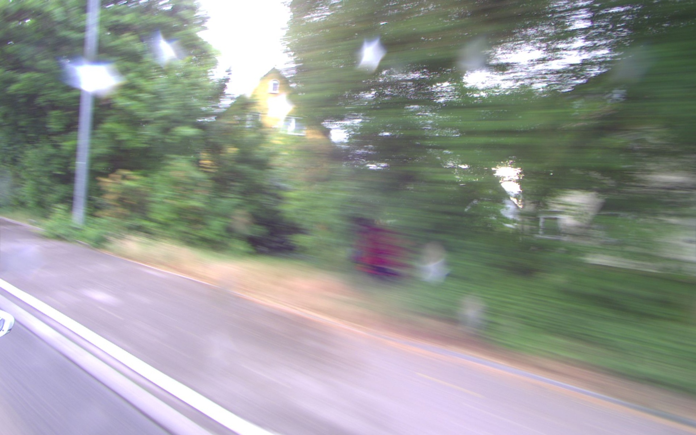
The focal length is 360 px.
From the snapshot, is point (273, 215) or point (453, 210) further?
point (273, 215)

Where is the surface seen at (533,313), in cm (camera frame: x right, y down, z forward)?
(210, 95, 408)

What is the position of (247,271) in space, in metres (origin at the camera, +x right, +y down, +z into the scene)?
(-2.06, 0.85, 7.21)

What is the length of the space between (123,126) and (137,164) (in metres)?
1.40

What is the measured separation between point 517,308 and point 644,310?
4.07 feet

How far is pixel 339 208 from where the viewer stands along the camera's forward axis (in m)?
7.98

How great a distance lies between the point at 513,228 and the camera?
4.56m

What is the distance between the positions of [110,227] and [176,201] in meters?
1.57

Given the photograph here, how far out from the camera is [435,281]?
4.69m

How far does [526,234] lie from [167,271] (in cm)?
617

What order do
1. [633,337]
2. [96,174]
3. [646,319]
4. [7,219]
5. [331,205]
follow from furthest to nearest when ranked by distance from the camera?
[7,219] > [96,174] > [331,205] > [646,319] > [633,337]

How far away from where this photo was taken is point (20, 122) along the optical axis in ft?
39.0

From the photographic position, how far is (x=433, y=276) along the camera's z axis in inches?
194

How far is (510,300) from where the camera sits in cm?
437

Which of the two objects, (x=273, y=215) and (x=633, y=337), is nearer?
(x=633, y=337)

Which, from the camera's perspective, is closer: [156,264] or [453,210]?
[453,210]

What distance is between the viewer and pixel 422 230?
5498 mm

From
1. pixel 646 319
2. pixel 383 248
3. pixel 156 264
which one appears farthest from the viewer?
pixel 383 248

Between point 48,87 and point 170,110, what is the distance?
3.83 metres

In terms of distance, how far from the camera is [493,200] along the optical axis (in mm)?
5056

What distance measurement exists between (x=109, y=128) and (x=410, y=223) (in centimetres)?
920

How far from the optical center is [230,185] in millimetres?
11992

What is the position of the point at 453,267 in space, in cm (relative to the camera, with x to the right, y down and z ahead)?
(139, 52, 481)
